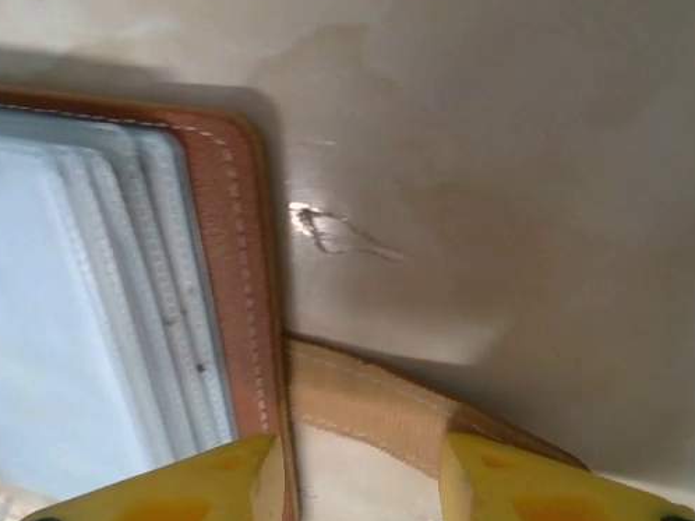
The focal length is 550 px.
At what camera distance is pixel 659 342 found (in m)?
0.075

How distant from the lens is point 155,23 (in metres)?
0.077

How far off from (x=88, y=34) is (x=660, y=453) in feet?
0.357

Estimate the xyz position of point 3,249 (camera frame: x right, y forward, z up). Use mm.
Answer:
(-57, 91, 2)

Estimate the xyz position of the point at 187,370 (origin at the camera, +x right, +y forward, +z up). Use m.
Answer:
(-0.029, 0.101, -0.020)

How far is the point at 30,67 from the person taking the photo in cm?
8.9

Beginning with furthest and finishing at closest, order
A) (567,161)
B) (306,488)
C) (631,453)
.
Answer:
(306,488), (631,453), (567,161)

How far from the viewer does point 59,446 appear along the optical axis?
122 mm

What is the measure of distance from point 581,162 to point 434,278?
2.7 centimetres

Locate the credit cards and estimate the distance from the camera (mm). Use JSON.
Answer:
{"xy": [53, 316], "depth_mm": 97}

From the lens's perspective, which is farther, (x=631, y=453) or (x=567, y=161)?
(x=631, y=453)

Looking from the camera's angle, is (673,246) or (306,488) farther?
(306,488)

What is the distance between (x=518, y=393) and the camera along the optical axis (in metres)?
0.089

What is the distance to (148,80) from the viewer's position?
8.2 cm

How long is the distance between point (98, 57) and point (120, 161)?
1.8 cm

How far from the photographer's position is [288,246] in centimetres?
8.9

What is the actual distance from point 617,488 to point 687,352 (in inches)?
0.83

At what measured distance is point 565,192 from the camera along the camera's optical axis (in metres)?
0.069
